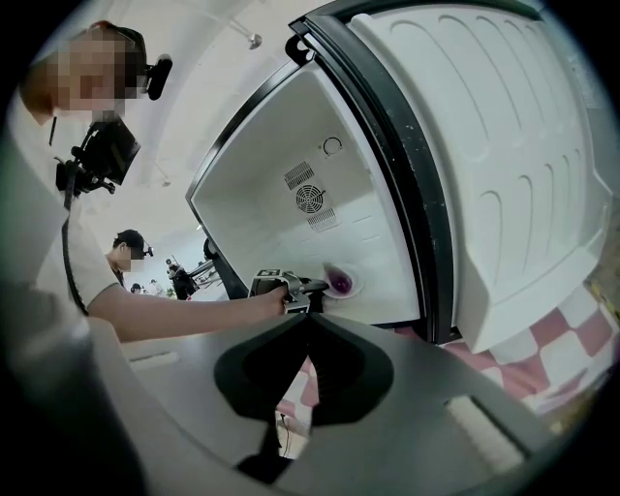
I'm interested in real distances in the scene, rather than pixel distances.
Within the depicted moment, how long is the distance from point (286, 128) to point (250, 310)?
0.351 meters

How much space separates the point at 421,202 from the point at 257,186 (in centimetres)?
45.1

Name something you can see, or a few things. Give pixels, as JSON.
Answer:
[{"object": "purple eggplant", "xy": [341, 282]}]

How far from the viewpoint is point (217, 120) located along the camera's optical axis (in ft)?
7.671

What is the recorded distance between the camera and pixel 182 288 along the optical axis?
1920 mm

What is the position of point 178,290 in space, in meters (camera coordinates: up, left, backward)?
(-0.749, 2.193, -1.882)

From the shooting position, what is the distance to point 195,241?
3.709 metres

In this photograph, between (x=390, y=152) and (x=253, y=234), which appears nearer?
(x=390, y=152)

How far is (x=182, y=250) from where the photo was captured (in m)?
3.412

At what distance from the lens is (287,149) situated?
0.319 metres

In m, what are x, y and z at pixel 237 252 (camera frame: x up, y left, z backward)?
(-0.021, 0.208, -0.390)

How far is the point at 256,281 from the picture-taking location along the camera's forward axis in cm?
30.4

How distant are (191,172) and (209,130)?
1.350 m

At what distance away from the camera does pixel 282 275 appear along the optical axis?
1.043 ft

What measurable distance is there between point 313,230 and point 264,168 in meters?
0.235

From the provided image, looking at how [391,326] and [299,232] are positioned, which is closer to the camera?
[391,326]

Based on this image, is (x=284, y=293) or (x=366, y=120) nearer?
(x=366, y=120)

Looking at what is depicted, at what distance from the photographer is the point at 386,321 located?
10.40 inches
